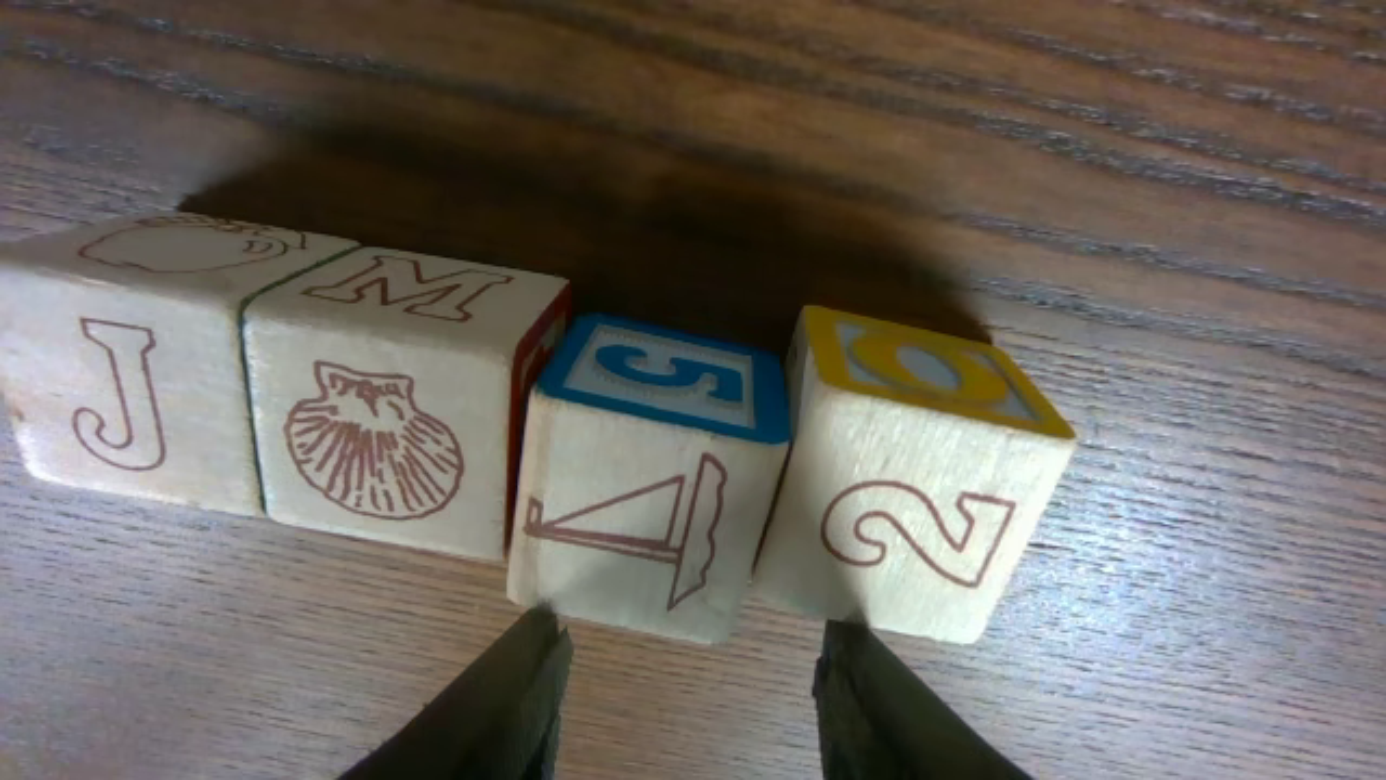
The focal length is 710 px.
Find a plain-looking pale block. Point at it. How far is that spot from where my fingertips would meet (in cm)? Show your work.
Where the fingertips would meet: pixel (685, 646), depth ≈ 9.5 cm
Plain-looking pale block: pixel (932, 453), depth ≈ 7.7 cm
Ahead = object depth − fingertip depth = 7.7 − 9.5 = -1.8 cm
Right of the fingertips ≈ 2.7 cm
Down from the fingertips ≈ -2.8 cm
Total distance = √(ahead² + right² + down²) = √((-1.8)² + 2.7² + (-2.8)²) = 4.3 cm
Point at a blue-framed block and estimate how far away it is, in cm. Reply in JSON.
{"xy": [652, 371], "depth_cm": 8.7}
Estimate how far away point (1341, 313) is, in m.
0.097
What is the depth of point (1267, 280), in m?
0.096
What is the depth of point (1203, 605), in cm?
11.8
